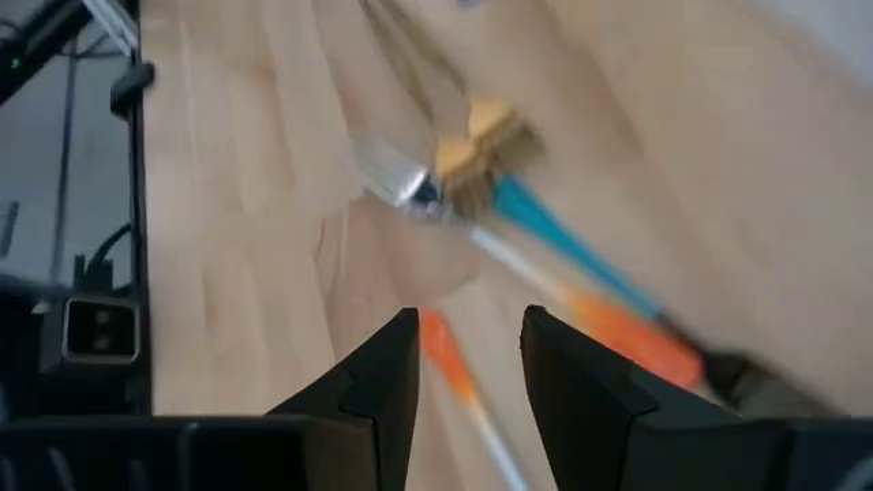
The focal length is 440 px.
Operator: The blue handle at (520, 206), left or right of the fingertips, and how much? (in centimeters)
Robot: 3.1 cm right
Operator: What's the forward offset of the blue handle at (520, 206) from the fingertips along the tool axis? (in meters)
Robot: 0.113 m
